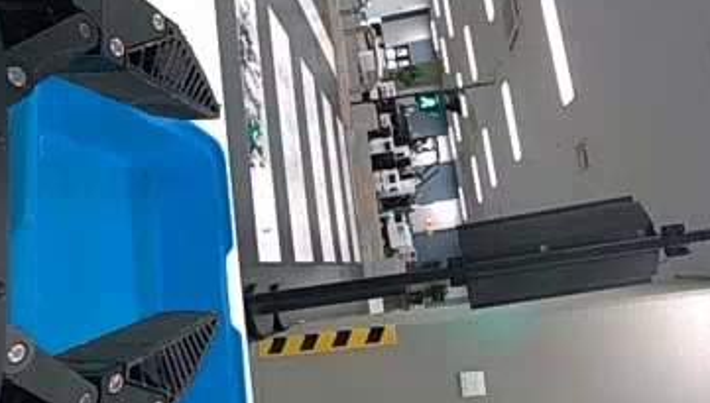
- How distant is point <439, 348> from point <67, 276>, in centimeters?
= 217.1
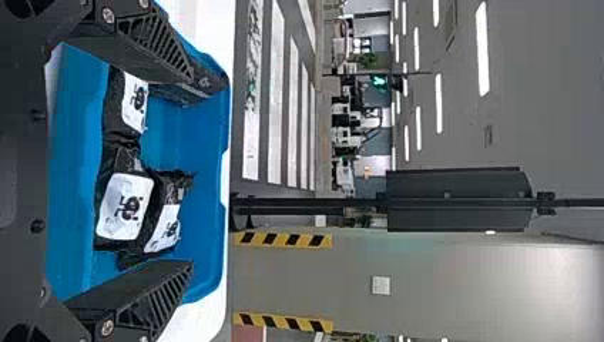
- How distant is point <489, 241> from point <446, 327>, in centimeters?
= 68.6
